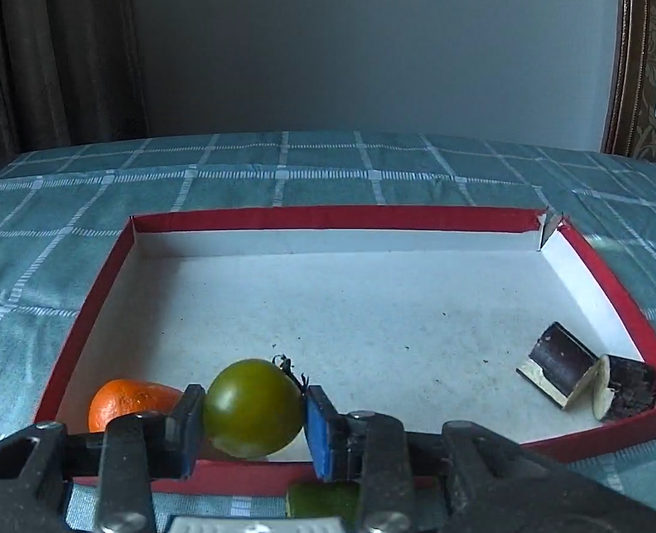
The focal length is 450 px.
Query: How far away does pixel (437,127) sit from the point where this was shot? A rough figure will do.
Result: Estimated at 43 in.
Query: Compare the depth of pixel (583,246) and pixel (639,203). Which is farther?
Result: That's pixel (639,203).
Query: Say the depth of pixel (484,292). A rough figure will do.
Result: I'd say 12 in.
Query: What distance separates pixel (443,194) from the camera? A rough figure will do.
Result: 17 in from the camera.
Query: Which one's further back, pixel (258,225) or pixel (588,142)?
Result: That's pixel (588,142).
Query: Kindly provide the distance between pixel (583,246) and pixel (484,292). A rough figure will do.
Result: My estimate is 4 in.
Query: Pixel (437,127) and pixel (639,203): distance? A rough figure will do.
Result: Somewhere around 28 in.
